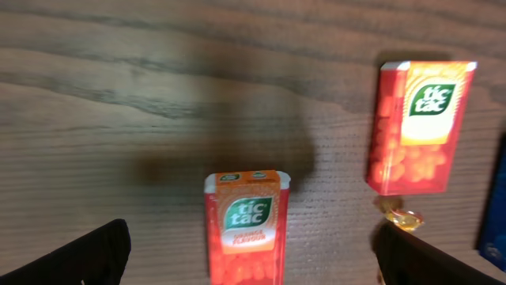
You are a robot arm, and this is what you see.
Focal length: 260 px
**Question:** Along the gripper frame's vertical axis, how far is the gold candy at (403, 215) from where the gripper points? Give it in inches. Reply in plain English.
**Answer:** For the arm to point straight at the gold candy at (403, 215), its up/down shift in the gripper frame is 0.9 inches down.

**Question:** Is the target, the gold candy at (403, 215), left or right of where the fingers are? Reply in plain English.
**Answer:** To grasp the gold candy at (403, 215), the jaws have to slide right.

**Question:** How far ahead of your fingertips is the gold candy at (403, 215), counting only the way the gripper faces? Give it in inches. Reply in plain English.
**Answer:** The approach depth from the fingertips to the gold candy at (403, 215) is about 1.6 inches.

